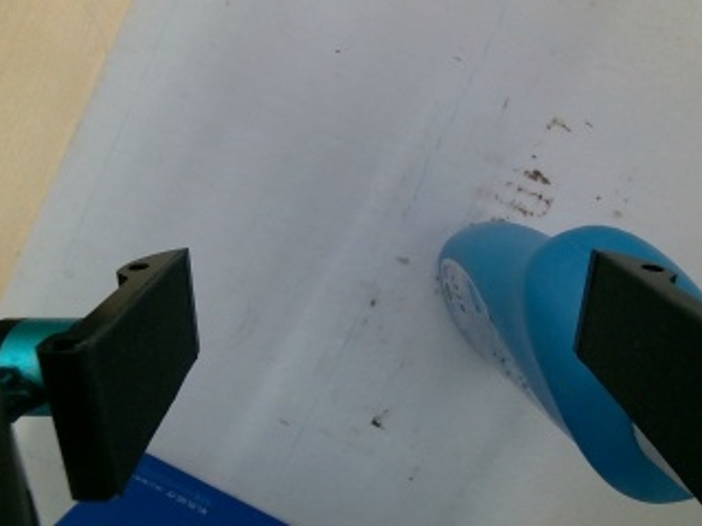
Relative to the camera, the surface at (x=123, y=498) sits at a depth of 25.5 centimetres.
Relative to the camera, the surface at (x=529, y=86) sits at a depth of 28.3 centimetres.
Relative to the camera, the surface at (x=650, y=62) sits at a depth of 28.3 centimetres.
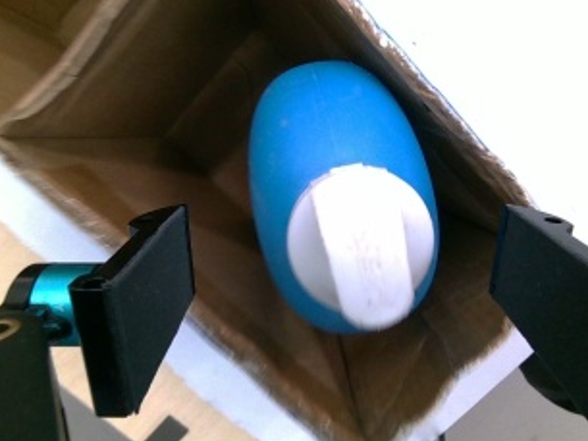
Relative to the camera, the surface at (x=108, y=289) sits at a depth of 6.7 centimetres.
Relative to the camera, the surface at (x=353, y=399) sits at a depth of 16.8 centimetres.
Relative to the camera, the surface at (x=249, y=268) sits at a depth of 19.8 centimetres.
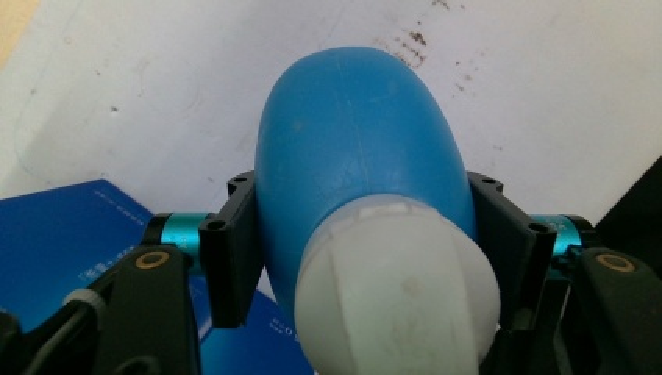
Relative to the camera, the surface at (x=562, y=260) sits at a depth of 7.8 centimetres.
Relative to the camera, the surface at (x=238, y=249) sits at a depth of 7.9 centimetres.
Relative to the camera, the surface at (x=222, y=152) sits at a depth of 29.9 centimetres.
